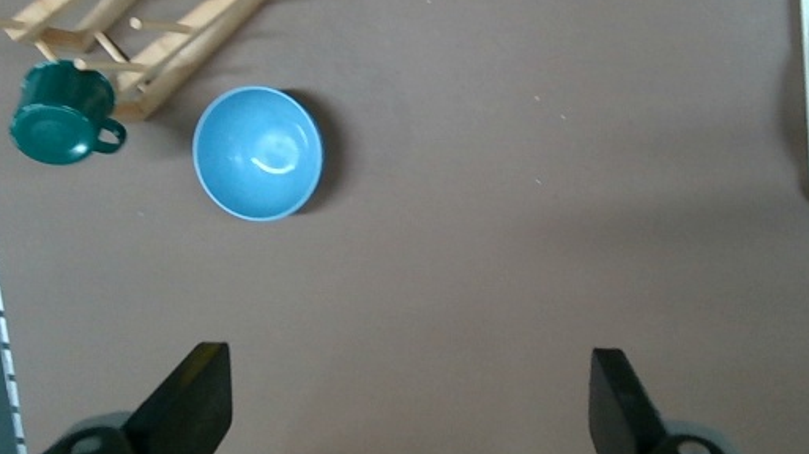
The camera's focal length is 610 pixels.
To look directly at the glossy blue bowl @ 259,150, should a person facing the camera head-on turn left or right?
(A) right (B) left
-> (A)
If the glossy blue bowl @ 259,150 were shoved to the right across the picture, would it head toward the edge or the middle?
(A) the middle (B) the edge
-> (A)
